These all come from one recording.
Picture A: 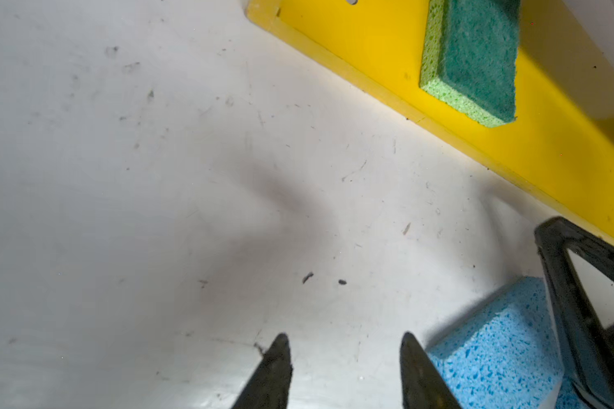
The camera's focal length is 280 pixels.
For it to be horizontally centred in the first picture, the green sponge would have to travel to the left.
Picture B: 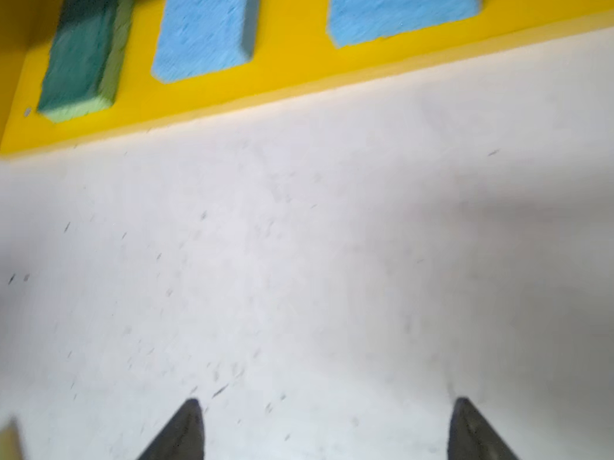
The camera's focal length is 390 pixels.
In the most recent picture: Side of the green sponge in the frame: left.
